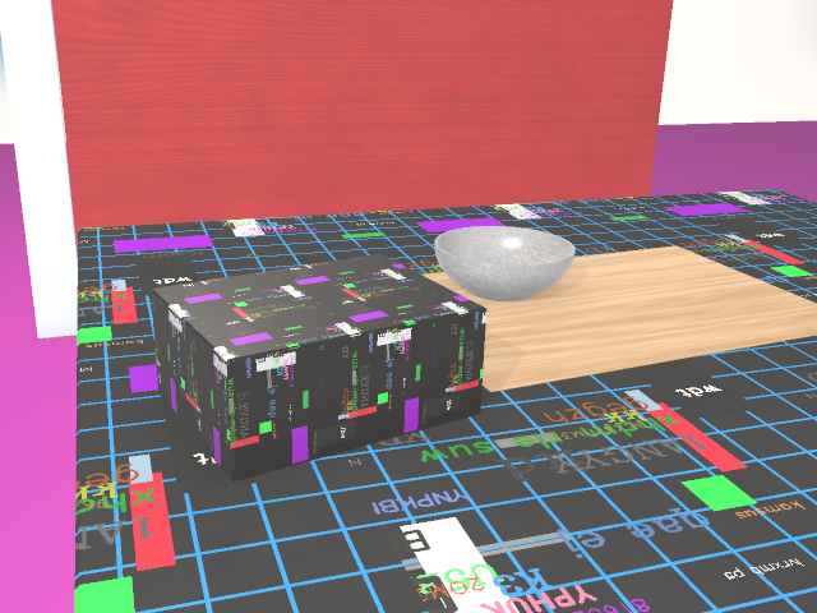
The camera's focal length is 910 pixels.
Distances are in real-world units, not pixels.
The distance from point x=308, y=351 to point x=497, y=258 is 32.4 centimeters.
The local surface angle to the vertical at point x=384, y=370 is 0°.
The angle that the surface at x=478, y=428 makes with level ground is 0°.
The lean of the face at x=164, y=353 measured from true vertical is 0°.
